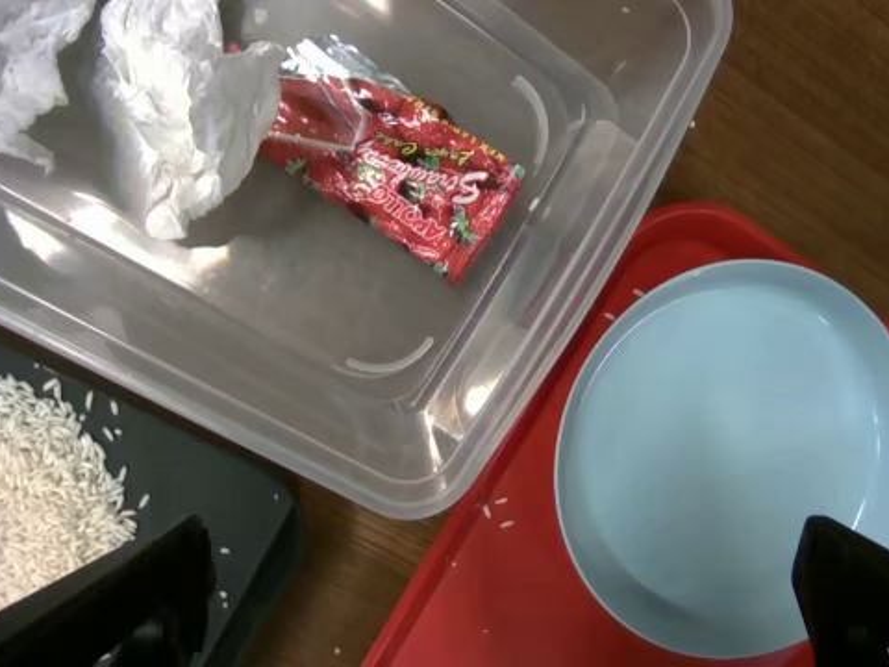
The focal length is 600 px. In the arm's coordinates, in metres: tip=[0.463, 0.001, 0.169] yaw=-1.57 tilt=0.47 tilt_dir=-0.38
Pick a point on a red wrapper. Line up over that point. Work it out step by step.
Red wrapper: at (423, 182)
Where the gripper would land: (456, 448)
Offset right in the image ≈ -0.007 m
Offset up in the image ≈ 0.090 m
Image right, in the arm's axes = (cos(yaw), sin(yaw)) = (cos(-1.57), sin(-1.57)) = (0.001, -1.000)
Image up, in the arm's axes = (-sin(yaw), cos(yaw)) = (1.000, 0.001)
Move = offset right × image right + offset up × image up = -0.007 × (0.001, -1.000) + 0.090 × (1.000, 0.001) = (0.090, 0.007) m
New position = tip + move = (0.463, 0.001) + (0.090, 0.007) = (0.553, 0.008) m
Length of the move = √(0.090² + 0.007²) = 0.090 m
Lined up already (within 0.02 m)? 0.090 ≥ 0.02, so no
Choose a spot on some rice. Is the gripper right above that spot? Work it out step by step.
Rice: at (19, 497)
Where the gripper would land: (456, 448)
Offset right in the image ≈ -0.167 m
Offset up in the image ≈ -0.037 m
Image right, in the arm's axes = (cos(yaw), sin(yaw)) = (cos(-1.57), sin(-1.57)) = (0.001, -1.000)
Image up, in the arm's axes = (-sin(yaw), cos(yaw)) = (1.000, 0.001)
Move = offset right × image right + offset up × image up = -0.167 × (0.001, -1.000) + (-0.037) × (1.000, 0.001) = (-0.037, 0.167) m
New position = tip + move = (0.463, 0.001) + (-0.037, 0.167) = (0.426, 0.168) m
Length of the move = √((-0.037)² + 0.167²) = 0.171 m
Lined up (within 0.02 m)? 0.171 ≥ 0.02, so no
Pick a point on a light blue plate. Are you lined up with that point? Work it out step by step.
Light blue plate: at (739, 425)
Where the gripper would land: (456, 448)
Offset right in the image ≈ 0.148 m
Offset up in the image ≈ -0.014 m (measured parallel to the ground, though from here the point appears above the landing spot)
Image right, in the arm's axes = (cos(yaw), sin(yaw)) = (cos(-1.57), sin(-1.57)) = (0.001, -1.000)
Image up, in the arm's axes = (-sin(yaw), cos(yaw)) = (1.000, 0.001)
Move = offset right × image right + offset up × image up = 0.148 × (0.001, -1.000) + (-0.014) × (1.000, 0.001) = (-0.014, -0.148) m
New position = tip + move = (0.463, 0.001) + (-0.014, -0.148) = (0.449, -0.147) m
Length of the move = √((-0.014)² + (-0.148)²) = 0.149 m
Lined up (within 0.02 m)? 0.149 ≥ 0.02, so no
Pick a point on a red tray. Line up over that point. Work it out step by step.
Red tray: at (497, 608)
Where the gripper would land: (456, 448)
Offset right in the image ≈ 0.029 m
Offset up in the image ≈ -0.097 m
Image right, in the arm's axes = (cos(yaw), sin(yaw)) = (cos(-1.57), sin(-1.57)) = (0.001, -1.000)
Image up, in the arm's axes = (-sin(yaw), cos(yaw)) = (1.000, 0.001)
Move = offset right × image right + offset up × image up = 0.029 × (0.001, -1.000) + (-0.097) × (1.000, 0.001) = (-0.097, -0.029) m
New position = tip + move = (0.463, 0.001) + (-0.097, -0.029) = (0.366, -0.028) m
Length of the move = √((-0.097)² + (-0.029)²) = 0.101 m
Lined up already (within 0.02 m)? 0.101 ≥ 0.02, so no
